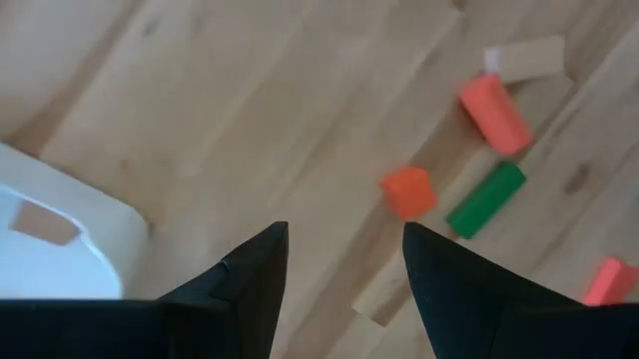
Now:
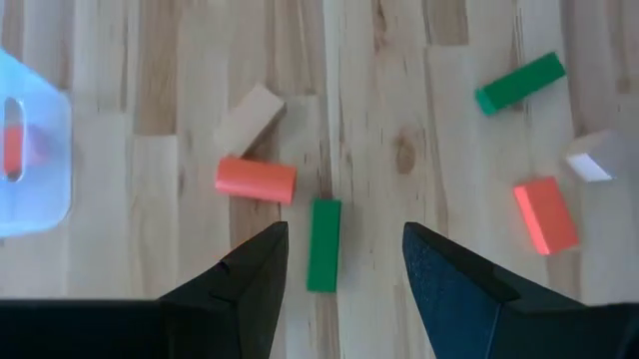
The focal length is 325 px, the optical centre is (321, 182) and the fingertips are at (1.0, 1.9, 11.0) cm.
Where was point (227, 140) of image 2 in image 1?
[500, 59]
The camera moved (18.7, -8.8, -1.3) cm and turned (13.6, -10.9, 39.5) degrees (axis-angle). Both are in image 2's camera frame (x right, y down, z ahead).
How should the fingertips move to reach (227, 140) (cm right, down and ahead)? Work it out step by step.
Match in image 1: (500, 59)
Lens distortion: small
Corrected for the turn = (500, 59) rotated by (-13.6, 10.9, -39.5) degrees = (462, 25)
Disparity in x = 462 - 227 = 235 px
Pixels from centre = 462 - 321 = 141 px
Depth = (focal length * move right - pixels from centre * move ahead) / disparity = (325 * 18.7 - 141 * (-1.3)) / 235 = (6077.5 - (-183.3)) / 235 = 6260.8 / 235 = 26.6 cm
Right of the camera = (x - centre x) * depth / focal length = (227 - 321) * 26.6 / 325 = -7.7 cm
Down from the camera = (y - centre y) * depth / focal length = (140 - 182) * 26.6 / 325 = -3.4 cm
Offset = (right, down, depth) - fingertips = (-7.7, -3.4, 26.6) - (1.0, 1.9, 11.0) = (-8.7, -5.3, 15.6) cm
Would closing now pinch that exact spot? no
